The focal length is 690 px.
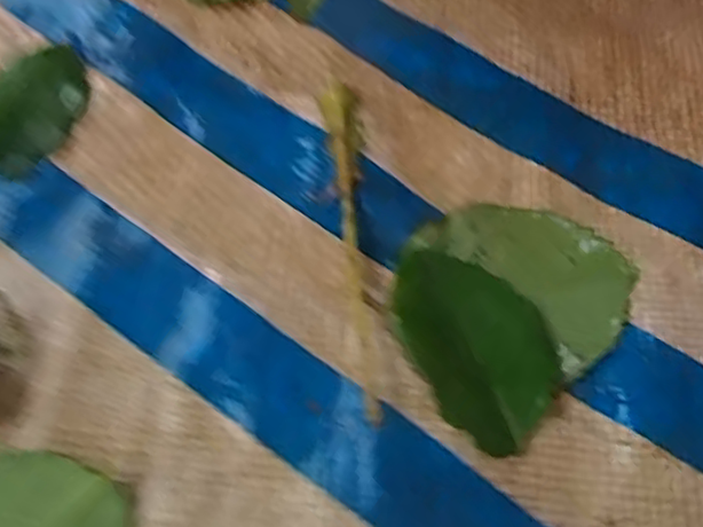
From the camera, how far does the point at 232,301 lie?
0.488 ft

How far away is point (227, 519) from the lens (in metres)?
0.13

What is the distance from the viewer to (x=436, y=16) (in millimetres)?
186

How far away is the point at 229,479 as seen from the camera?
0.13 m

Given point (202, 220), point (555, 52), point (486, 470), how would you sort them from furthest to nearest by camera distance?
point (555, 52)
point (202, 220)
point (486, 470)

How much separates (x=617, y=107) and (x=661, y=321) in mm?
58

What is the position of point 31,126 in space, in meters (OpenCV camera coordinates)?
(-0.074, -0.032, 0.159)

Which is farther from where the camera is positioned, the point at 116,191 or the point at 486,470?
the point at 116,191

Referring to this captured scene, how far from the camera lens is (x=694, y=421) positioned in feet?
0.45

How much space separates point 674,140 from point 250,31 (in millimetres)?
110

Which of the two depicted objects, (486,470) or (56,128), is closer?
(486,470)

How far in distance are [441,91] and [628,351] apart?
3.07 inches

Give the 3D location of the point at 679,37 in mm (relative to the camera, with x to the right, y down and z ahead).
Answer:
(87, -60, 181)

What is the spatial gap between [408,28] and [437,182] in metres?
0.05

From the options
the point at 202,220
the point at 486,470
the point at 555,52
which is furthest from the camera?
the point at 555,52

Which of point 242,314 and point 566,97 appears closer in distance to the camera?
point 242,314

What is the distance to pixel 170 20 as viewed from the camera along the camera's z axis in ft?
0.59

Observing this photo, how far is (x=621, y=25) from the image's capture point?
0.601 feet

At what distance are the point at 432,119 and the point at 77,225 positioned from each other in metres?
0.09

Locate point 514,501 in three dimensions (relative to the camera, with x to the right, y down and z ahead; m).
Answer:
(0.032, 0.046, 0.133)

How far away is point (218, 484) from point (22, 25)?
12.5 centimetres

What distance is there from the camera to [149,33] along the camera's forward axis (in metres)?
0.18

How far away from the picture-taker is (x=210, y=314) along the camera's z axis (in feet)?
0.48
